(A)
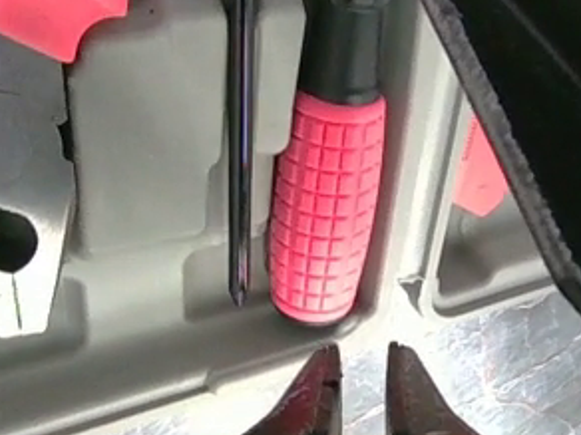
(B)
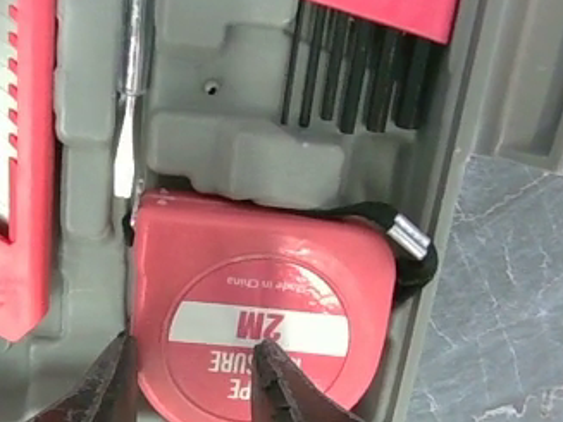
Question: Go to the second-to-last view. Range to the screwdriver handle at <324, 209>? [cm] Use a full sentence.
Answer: From where the picture was taken, the screwdriver handle at <324, 209> is about 16.7 cm away.

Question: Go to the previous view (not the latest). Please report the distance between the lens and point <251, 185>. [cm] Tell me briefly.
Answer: Point <251, 185> lies at roughly 16.5 cm from the camera.

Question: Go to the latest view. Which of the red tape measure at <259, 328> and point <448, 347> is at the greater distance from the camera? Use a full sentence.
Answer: Of the red tape measure at <259, 328> and point <448, 347>, the more remote from the camera is point <448, 347>.

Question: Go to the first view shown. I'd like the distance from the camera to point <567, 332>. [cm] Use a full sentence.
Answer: Relative to the camera, point <567, 332> sits at a depth of 29.1 cm.

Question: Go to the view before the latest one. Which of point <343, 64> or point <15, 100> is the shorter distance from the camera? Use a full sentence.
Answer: The nearer to the camera, of point <343, 64> and point <15, 100>, is point <15, 100>.

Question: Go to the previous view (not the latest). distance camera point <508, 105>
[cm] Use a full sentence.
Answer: Relative to the camera, point <508, 105> sits at a depth of 8.0 cm.

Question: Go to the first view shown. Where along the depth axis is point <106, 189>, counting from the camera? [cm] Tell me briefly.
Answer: From the lens, point <106, 189> is about 14.4 cm away.

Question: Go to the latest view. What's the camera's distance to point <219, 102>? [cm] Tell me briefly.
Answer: From the lens, point <219, 102> is about 14.9 cm away.

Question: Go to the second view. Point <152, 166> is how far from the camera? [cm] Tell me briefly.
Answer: In camera coordinates, point <152, 166> has a depth of 14.7 cm.

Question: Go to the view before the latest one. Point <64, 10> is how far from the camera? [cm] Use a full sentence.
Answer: Seen from the camera, point <64, 10> lies at a depth of 12.1 cm.

